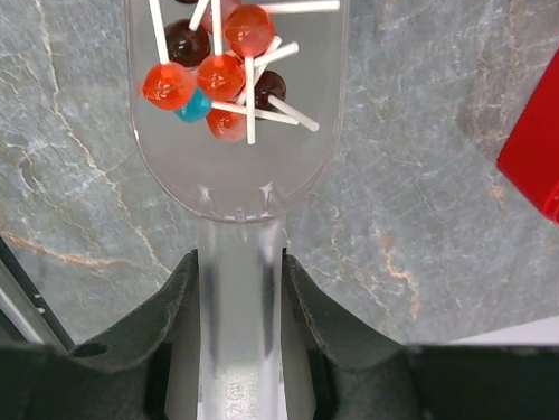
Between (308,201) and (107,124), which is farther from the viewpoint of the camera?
(308,201)

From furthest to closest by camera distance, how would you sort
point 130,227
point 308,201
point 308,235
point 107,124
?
point 308,235
point 308,201
point 130,227
point 107,124

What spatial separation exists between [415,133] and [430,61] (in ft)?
0.171

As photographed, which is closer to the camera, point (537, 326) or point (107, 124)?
point (107, 124)

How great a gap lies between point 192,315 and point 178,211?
0.195m

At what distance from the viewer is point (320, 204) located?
322 mm

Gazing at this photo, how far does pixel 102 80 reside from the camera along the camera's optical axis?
21.4cm

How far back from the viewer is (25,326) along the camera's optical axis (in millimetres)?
328

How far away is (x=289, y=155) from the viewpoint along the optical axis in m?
0.126

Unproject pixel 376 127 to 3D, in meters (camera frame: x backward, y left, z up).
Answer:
(-0.284, -0.062, 0.053)

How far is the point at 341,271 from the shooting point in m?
0.391

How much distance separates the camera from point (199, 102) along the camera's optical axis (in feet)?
0.394

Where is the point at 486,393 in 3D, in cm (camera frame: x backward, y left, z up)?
(-3.3, -1.5, -1.4)

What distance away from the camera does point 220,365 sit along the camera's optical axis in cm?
12.8

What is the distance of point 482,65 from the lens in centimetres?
27.2

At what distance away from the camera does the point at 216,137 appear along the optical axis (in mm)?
123

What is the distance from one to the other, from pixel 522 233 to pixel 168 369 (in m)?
0.432

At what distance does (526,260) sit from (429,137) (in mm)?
240

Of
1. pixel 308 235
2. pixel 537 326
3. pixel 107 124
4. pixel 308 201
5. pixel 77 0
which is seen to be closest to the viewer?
pixel 77 0

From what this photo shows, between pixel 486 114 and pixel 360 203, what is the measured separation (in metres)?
0.103

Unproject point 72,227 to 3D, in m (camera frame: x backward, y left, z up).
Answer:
(-0.275, 0.135, -0.012)

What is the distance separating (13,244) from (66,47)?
0.144 meters

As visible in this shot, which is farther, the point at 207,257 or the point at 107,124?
the point at 107,124
